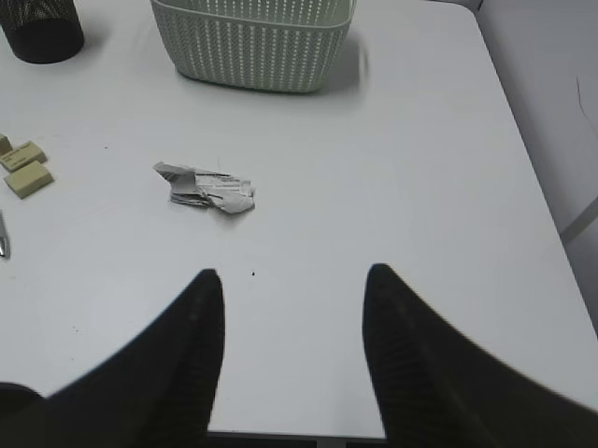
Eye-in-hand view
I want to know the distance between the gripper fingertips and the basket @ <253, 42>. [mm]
374
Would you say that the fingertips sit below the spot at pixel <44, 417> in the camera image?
no
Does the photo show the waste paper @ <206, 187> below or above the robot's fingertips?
above
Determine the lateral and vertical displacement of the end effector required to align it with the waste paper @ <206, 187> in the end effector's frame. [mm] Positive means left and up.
[+75, -78]
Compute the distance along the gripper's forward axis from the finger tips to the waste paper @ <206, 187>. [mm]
280
